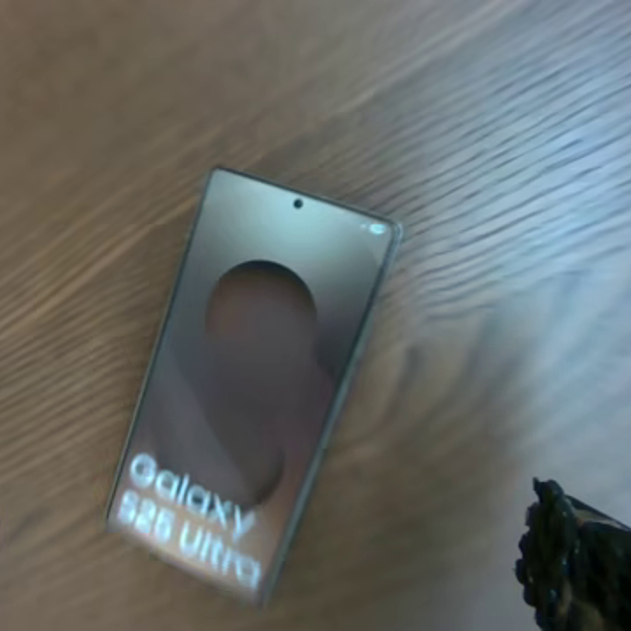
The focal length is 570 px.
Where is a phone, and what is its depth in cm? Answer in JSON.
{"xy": [290, 253], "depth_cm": 21.6}
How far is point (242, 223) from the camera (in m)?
0.220
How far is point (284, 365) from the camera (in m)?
0.222
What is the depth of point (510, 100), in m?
0.200
